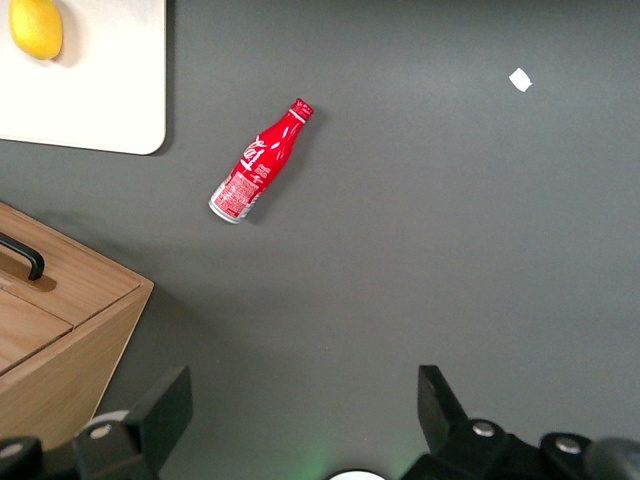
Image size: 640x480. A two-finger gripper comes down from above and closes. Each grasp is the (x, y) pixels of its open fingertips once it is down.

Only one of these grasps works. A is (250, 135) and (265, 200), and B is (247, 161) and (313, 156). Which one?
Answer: A

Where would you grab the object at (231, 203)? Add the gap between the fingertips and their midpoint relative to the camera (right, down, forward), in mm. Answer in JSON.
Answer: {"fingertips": [[244, 143], [285, 177]], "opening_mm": 72, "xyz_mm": [-81, -108, 523]}

